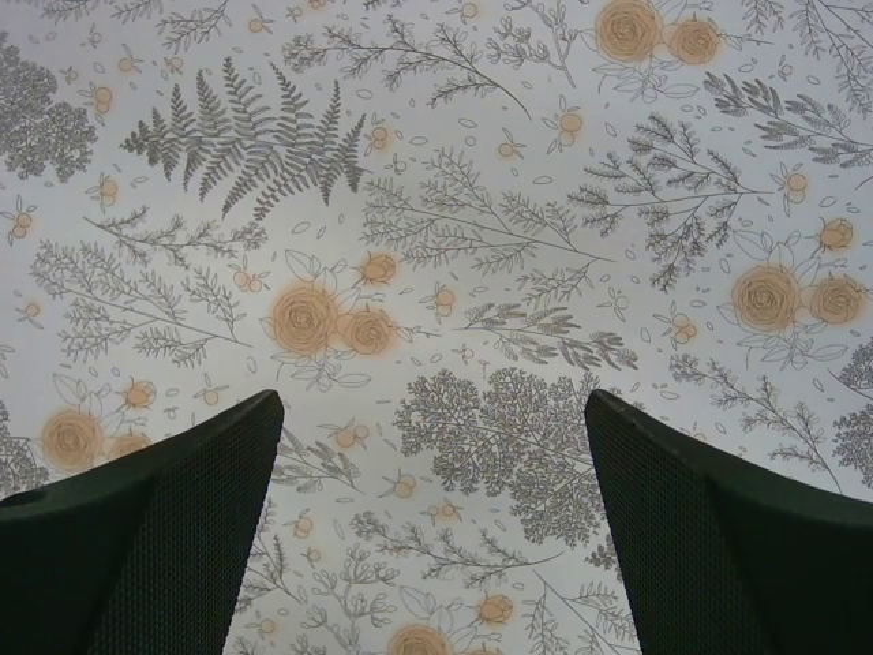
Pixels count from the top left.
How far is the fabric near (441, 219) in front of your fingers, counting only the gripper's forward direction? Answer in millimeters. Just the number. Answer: 183
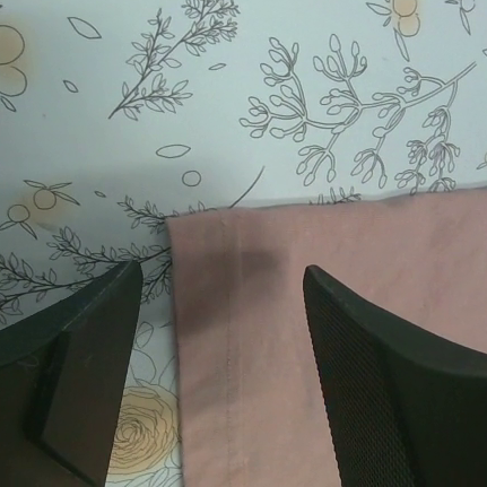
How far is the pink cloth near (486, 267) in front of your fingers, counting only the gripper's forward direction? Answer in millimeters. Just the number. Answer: 32
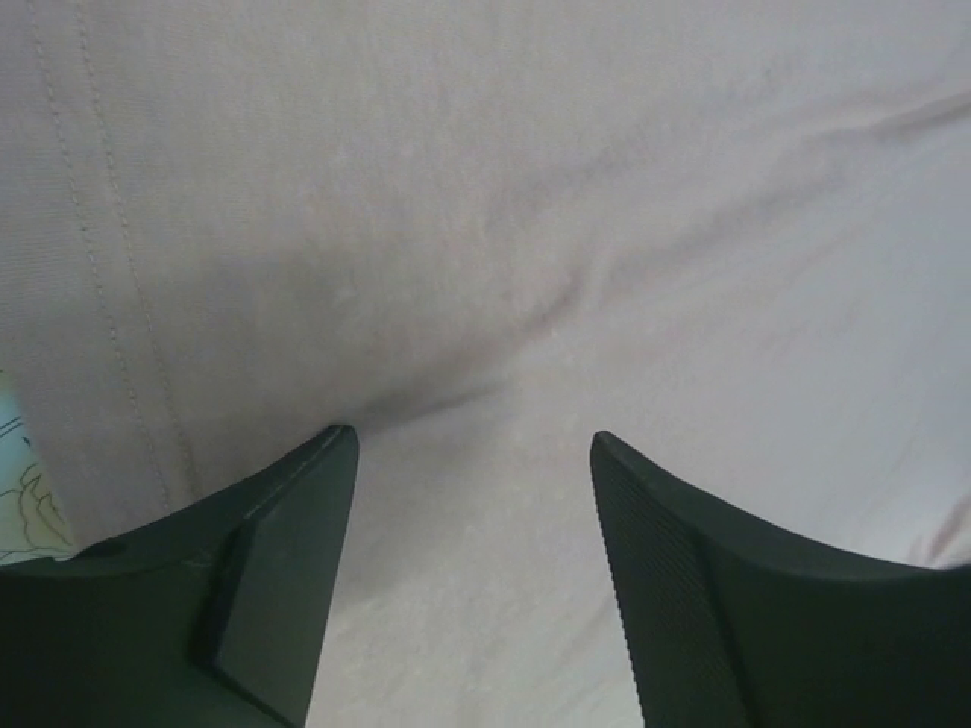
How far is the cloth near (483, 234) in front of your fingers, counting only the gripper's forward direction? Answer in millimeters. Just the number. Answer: 44
